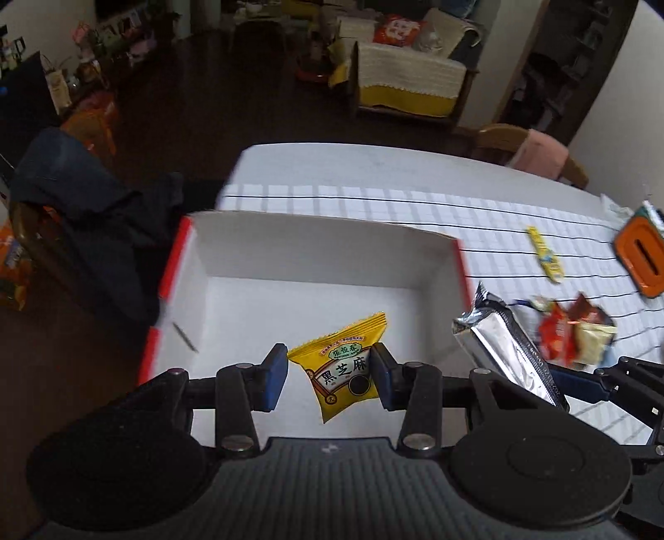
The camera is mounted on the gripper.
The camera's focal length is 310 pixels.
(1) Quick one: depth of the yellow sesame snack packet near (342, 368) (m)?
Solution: about 0.145 metres
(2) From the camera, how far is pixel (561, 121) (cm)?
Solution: about 202.2 centimetres
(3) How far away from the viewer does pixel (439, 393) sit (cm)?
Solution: about 8.0 centimetres
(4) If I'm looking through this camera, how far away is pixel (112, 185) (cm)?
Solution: about 57.4 centimetres
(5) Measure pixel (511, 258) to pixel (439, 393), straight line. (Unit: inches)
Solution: about 17.4 inches
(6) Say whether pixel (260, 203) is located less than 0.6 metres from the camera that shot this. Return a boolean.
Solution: true
